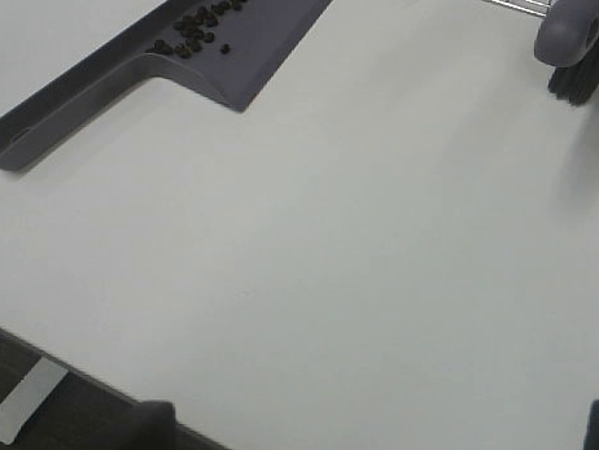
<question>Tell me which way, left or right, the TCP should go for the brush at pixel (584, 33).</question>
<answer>right</answer>
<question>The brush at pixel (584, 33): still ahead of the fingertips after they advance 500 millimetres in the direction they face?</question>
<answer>no</answer>
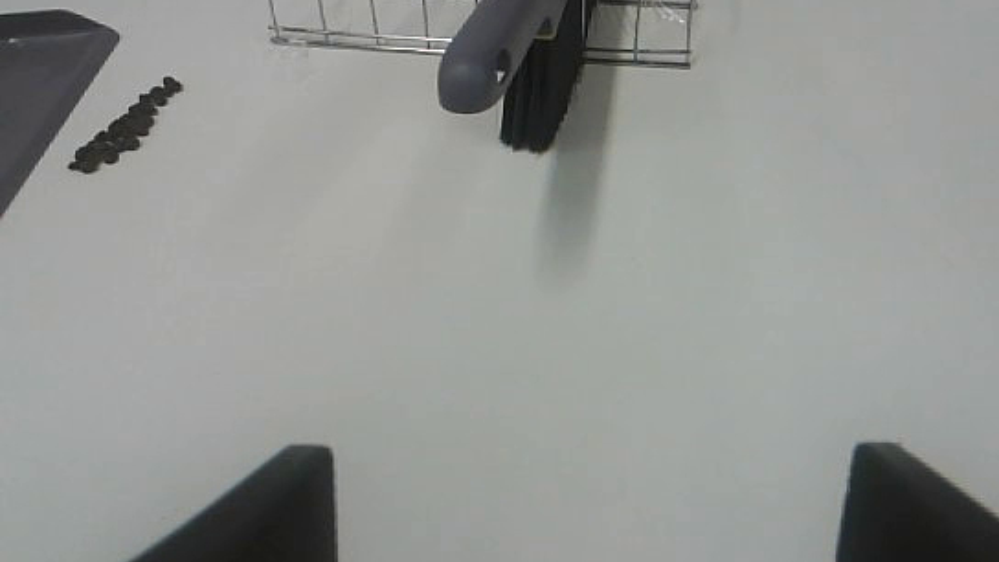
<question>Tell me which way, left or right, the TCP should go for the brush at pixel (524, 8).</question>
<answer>left</answer>
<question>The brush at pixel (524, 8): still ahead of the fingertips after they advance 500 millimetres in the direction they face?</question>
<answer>no</answer>
